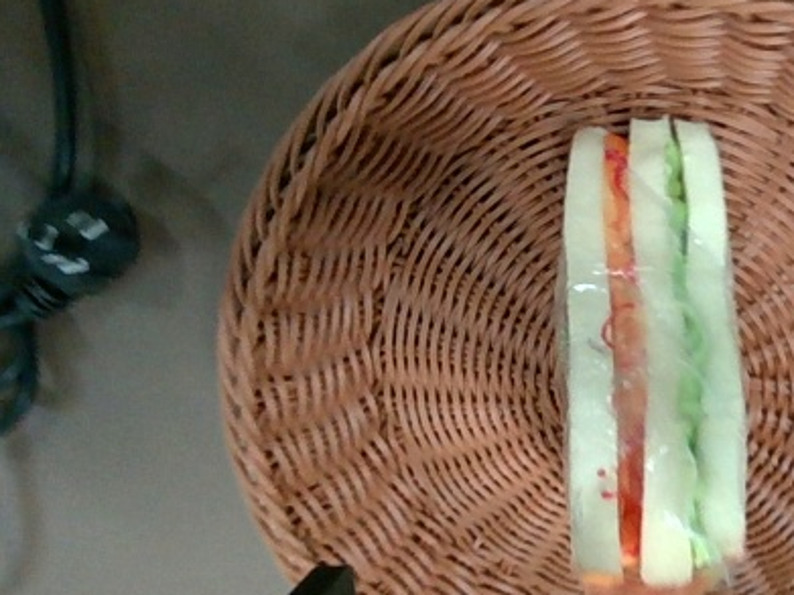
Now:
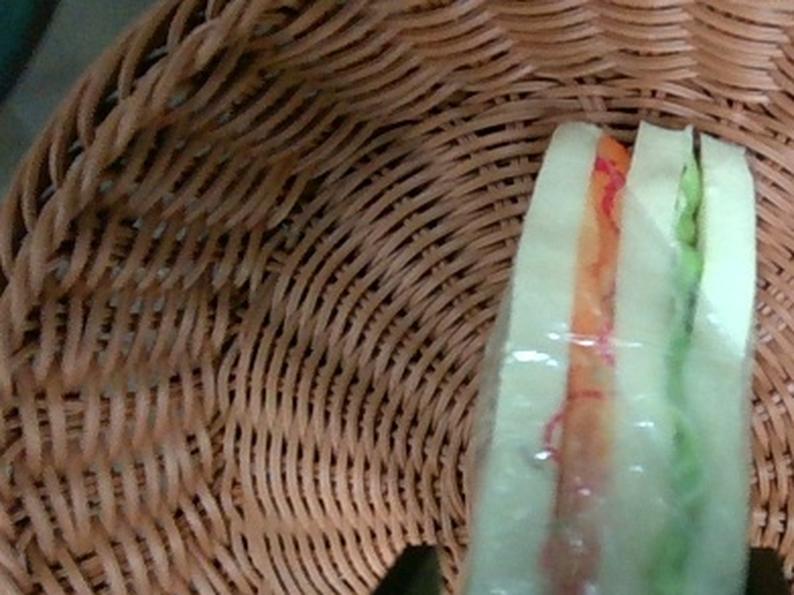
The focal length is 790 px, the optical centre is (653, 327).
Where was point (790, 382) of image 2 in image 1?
[774, 284]
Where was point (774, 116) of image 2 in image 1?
[727, 94]
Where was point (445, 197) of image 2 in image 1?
[507, 197]
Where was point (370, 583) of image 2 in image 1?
[503, 484]
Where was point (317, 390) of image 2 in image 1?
[442, 351]
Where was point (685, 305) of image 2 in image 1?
[679, 238]
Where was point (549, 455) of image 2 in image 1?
[606, 344]
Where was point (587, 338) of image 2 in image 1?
[618, 269]
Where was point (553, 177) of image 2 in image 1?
[578, 169]
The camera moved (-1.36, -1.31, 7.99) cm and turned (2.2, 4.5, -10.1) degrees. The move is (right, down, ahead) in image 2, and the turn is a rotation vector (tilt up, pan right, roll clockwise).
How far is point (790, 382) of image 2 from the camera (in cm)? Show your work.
In image 1: (774, 284)
Lens distortion: small
Corrected for the turn = (774, 284) rotated by (-2.2, -4.5, 10.1) degrees = (714, 331)
Shift in x = 714 - 790 = -76 px
Pixels from centre = 714 - 653 = 61 px
Depth = (focal length · move right - pixels from centre · move ahead) / shift = (790 · (-1.36) - 61 · 7.99) / (-76) = (-1074.4 - 487.39) / (-76) = -1561.79 / (-76) = 20.5 cm
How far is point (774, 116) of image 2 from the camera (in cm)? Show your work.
In image 1: (727, 94)
Lens distortion: small
Corrected for the turn = (727, 94) rotated by (-2.2, -4.5, 10.1) degrees = (701, 139)
Shift in x = 701 - 774 = -73 px
Pixels from centre = 701 - 653 = 48 px
Depth = (focal length · move right - pixels from centre · move ahead) / shift = (790 · (-1.36) - 48 · 7.99) / (-73) = (-1074.4 - 383.52) / (-73) = -1457.92 / (-73) = 20.0 cm
